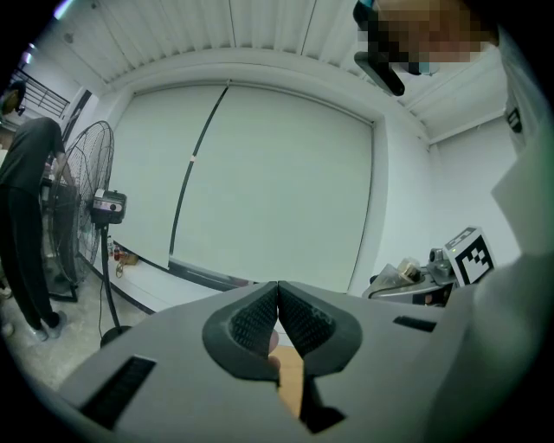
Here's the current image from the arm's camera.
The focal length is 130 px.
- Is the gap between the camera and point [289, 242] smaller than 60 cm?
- nope
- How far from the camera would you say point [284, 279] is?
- 108.8 cm
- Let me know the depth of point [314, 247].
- 111.4 cm
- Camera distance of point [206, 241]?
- 102.8 cm
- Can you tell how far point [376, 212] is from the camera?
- 106.1 cm
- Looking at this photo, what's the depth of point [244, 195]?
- 105.7 cm
